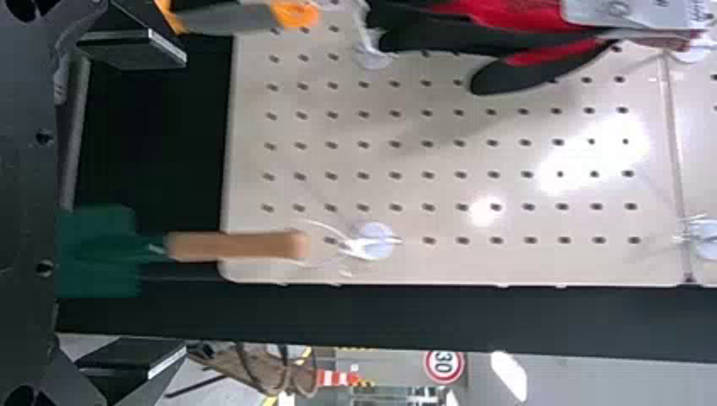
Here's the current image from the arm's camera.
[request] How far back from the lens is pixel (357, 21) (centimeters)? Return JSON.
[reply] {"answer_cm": 35.2}
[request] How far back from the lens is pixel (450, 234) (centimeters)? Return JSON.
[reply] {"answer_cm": 32.1}
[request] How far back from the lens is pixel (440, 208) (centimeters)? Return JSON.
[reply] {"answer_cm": 32.5}
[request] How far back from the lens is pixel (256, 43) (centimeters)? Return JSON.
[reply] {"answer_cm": 35.9}
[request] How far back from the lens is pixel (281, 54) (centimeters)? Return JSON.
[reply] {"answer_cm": 35.5}
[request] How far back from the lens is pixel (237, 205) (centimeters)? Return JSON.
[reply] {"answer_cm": 33.6}
